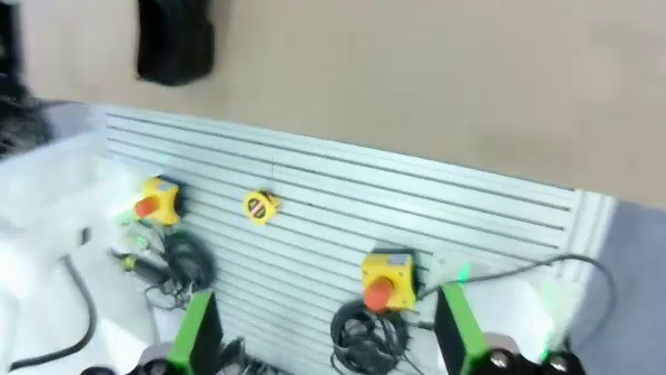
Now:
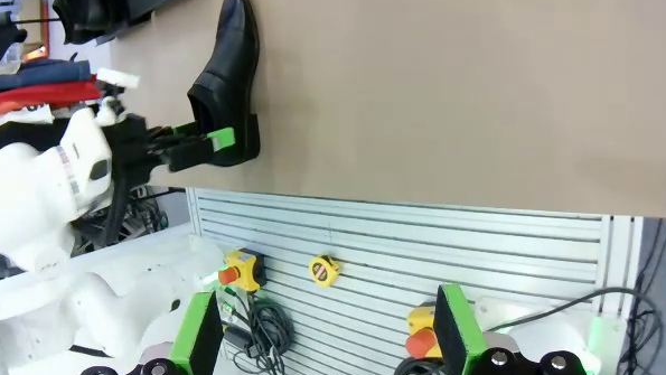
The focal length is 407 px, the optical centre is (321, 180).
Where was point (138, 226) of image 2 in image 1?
[28, 139]
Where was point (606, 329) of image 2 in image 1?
[564, 295]
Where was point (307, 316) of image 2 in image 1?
[234, 252]
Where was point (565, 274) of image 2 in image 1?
[530, 236]
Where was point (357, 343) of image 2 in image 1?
[291, 283]
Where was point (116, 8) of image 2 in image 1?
out of view
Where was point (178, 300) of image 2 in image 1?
[88, 234]
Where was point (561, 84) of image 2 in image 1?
[596, 63]
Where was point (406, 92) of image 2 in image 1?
[422, 30]
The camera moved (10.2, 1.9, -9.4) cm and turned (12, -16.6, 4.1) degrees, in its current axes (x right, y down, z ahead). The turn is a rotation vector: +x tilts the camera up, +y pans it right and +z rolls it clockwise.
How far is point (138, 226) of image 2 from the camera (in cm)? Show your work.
In image 1: (28, 139)
Lens distortion: too large to triangulate
Estimated depth ~ 331.9 cm
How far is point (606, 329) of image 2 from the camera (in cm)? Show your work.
In image 1: (564, 295)
Lens distortion: too large to triangulate
Estimated depth ~ 44.2 cm
